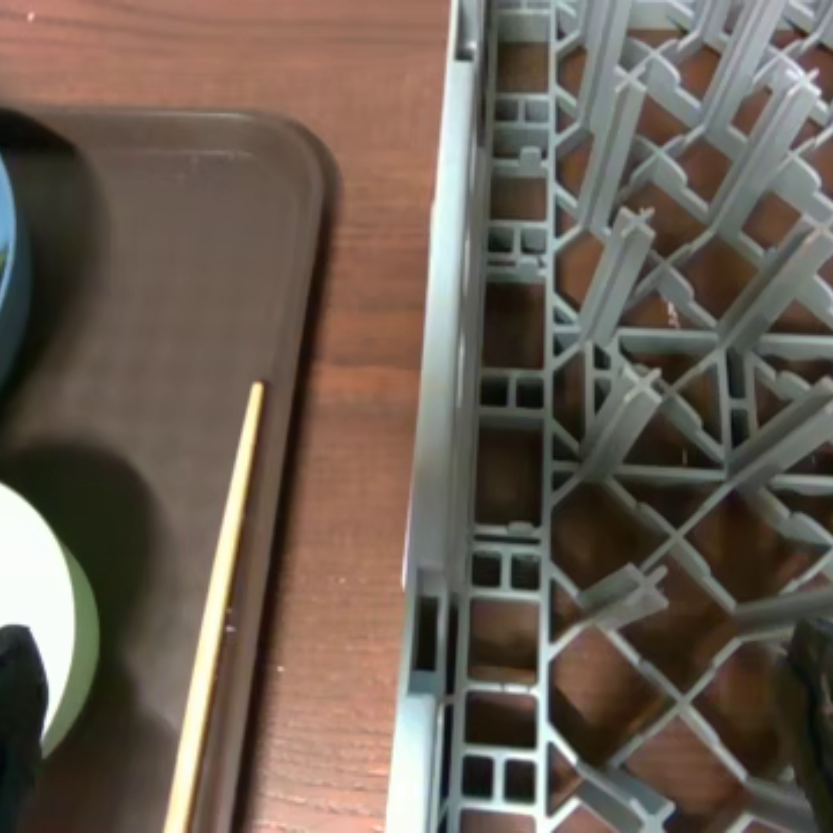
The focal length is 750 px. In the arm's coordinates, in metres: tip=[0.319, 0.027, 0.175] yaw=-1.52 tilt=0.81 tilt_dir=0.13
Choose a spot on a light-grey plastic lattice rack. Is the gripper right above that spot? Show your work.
Light-grey plastic lattice rack: at (776, 348)
Going straight down, the gripper lands at: (428, 701)
Gap right in the picture: about 0.131 m
Gap up in the picture: about 0.128 m
Picture right, in the arm's axes = (cos(yaw), sin(yaw)) = (cos(-1.52), sin(-1.52)) = (0.051, -0.999)
Picture up, in the arm's axes = (-sin(yaw), cos(yaw)) = (0.999, 0.051)
Move = gap right * picture right + gap up * picture up = 0.131 * (0.051, -0.999) + 0.128 * (0.999, 0.051) = (0.135, -0.124) m
Target = tip + move = (0.319, 0.027) + (0.135, -0.124) = (0.454, -0.097) m
Length of the move = sqrt(0.135^2 + (-0.124)^2) = 0.183 m
Lined up (within 0.02 m)? 0.183 >= 0.02, so no
